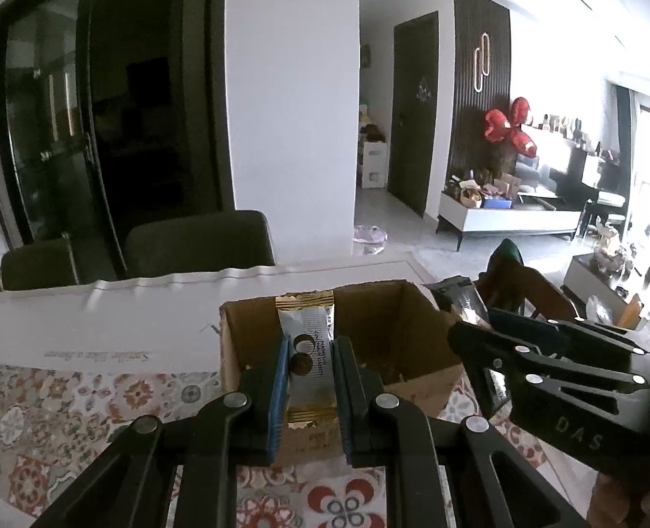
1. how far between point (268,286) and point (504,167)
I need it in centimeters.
Around 251.6 centimeters.
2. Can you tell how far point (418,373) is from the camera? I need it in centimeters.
Around 35.1 centimeters.
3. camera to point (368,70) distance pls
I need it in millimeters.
Around 3401 millimeters.
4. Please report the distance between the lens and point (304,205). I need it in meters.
Around 1.424 meters.
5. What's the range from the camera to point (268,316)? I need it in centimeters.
Around 33.5 centimeters.
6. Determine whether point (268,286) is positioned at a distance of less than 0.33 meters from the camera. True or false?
False.
